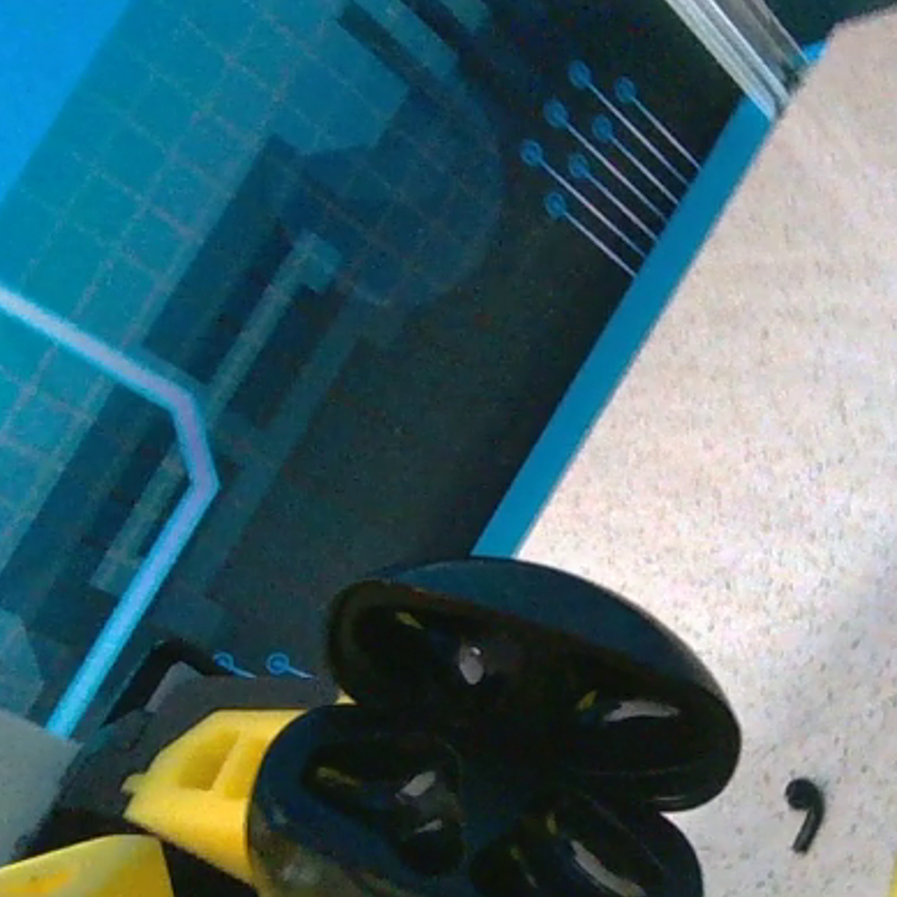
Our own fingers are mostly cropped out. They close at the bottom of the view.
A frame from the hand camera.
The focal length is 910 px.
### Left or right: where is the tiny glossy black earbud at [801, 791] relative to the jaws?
right

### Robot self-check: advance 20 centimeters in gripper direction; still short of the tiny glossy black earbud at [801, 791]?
Yes.

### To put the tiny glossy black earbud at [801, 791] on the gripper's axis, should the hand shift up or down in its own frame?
down

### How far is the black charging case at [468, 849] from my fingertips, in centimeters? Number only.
0.8

